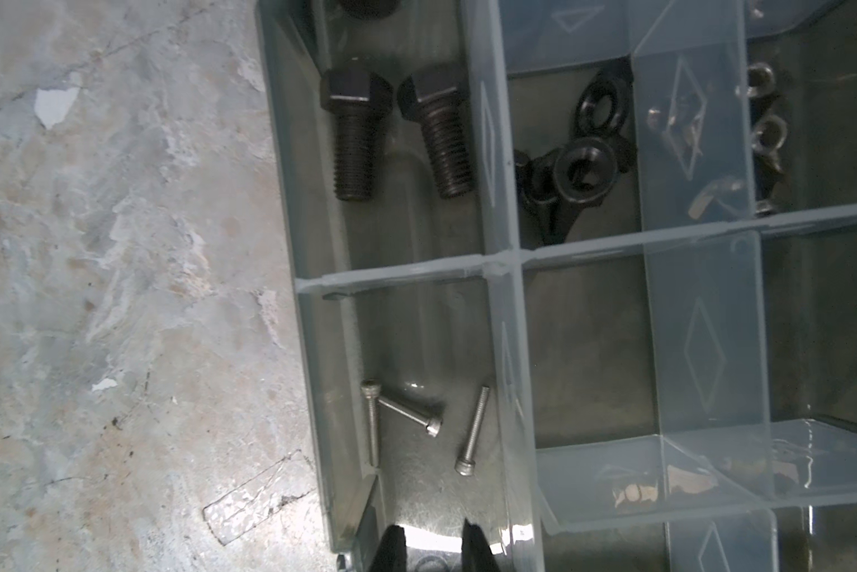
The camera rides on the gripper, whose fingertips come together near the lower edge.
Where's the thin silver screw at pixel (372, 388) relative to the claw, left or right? left
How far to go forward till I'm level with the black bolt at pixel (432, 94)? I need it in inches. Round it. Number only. 4
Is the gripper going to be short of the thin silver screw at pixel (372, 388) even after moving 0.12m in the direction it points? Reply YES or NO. NO
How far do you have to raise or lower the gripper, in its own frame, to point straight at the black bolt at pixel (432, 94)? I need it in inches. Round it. 4 up
